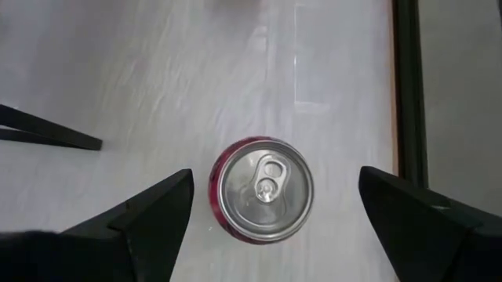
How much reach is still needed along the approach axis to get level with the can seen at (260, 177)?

41 mm

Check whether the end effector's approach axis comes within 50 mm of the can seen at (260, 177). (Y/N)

Y

